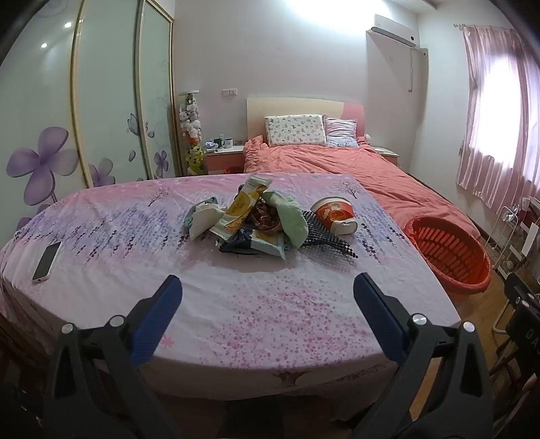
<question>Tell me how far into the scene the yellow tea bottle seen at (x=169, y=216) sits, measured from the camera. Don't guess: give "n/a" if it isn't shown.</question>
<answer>n/a</answer>
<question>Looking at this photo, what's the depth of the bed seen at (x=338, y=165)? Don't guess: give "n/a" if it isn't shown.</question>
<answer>5.4 ft</answer>
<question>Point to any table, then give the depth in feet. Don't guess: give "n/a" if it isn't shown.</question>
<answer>(x=236, y=304), 0.8 ft</answer>
